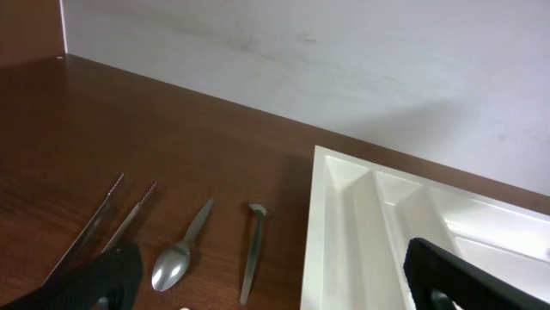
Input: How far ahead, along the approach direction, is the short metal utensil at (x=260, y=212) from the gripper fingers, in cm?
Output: About 21.4 cm
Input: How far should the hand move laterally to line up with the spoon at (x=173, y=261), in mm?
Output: 94 mm to the left
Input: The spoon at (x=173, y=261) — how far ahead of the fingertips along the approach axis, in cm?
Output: About 11.6 cm
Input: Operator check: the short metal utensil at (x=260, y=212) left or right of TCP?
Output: Left
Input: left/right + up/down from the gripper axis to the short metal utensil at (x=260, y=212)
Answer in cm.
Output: 1.9 cm to the left, 14.6 cm down
